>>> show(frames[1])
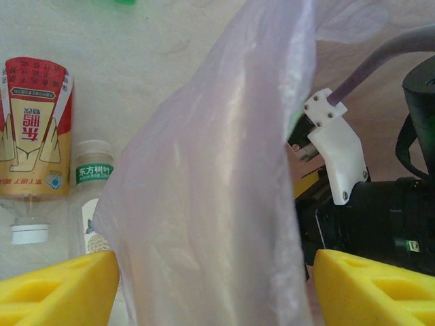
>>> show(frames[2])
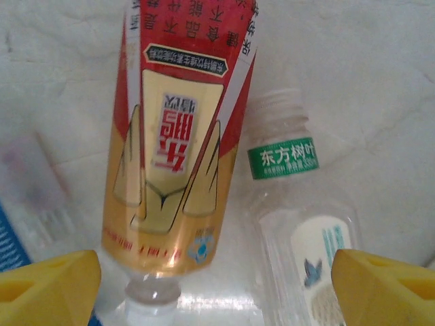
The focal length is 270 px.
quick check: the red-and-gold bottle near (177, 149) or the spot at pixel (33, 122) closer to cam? red-and-gold bottle near (177, 149)
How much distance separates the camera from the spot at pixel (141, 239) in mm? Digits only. 123
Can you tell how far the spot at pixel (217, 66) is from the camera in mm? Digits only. 116
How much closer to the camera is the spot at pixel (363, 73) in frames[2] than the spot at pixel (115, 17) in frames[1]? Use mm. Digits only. 198
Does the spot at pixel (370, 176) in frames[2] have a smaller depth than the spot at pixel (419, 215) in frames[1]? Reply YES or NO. NO.
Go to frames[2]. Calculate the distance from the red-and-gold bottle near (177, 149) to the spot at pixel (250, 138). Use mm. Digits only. 63
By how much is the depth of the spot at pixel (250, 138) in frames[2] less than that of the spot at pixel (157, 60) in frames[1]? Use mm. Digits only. 231
